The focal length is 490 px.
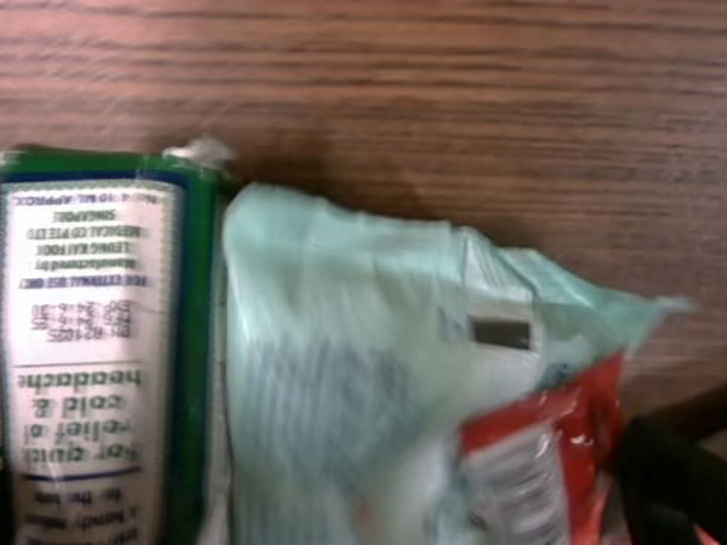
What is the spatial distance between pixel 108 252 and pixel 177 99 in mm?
42

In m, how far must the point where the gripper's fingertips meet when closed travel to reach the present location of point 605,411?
0.05

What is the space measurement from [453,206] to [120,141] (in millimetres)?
73

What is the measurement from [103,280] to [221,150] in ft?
0.14

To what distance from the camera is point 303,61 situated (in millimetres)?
99

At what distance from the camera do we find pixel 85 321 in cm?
7.5

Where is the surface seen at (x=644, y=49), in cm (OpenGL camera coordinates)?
(5.7, 4.5, -9.7)

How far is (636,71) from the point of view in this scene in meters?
0.10

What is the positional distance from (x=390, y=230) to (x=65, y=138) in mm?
72

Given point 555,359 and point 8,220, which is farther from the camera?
point 555,359

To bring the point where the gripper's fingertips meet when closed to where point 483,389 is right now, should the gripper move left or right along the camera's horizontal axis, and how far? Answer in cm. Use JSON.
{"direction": "right", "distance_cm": 2.2}

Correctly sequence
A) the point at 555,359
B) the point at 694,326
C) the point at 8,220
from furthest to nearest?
the point at 694,326 → the point at 555,359 → the point at 8,220

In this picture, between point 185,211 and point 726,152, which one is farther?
point 726,152

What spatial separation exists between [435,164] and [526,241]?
2.8 cm

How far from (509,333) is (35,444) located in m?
0.08

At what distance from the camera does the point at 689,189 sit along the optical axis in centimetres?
10.8

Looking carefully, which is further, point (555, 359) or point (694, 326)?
point (694, 326)

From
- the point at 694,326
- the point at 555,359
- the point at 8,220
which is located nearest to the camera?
the point at 8,220

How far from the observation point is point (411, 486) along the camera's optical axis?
0.09m

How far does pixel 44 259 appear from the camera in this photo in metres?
0.07

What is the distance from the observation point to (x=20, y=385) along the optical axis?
0.07 meters

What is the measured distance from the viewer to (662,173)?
0.350 feet

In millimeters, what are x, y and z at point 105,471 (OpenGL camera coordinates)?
(-39, -30, -75)

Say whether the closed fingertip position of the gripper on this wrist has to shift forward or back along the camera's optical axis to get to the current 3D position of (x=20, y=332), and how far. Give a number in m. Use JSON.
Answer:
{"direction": "back", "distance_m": 0.021}

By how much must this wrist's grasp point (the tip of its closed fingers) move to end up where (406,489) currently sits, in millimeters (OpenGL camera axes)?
(7, -7, 3)

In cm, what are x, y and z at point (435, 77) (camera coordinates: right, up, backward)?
(1.5, 4.0, -10.0)

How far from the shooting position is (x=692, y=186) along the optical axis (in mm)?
108
